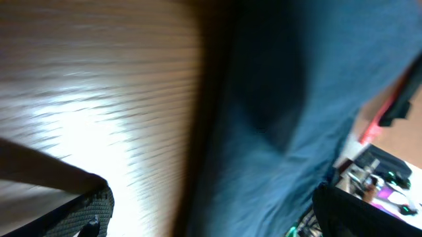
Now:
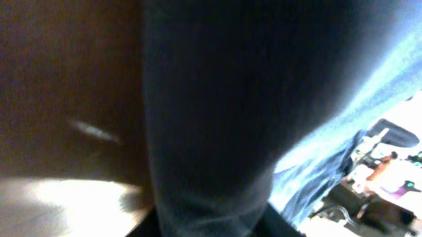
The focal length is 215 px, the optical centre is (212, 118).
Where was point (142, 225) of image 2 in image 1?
on the gripper
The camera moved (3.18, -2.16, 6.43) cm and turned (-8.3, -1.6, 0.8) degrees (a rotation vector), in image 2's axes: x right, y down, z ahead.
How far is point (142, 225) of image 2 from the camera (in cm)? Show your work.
In image 1: it moves with the camera, so can't triangulate
Depth ≈ 6.1 cm
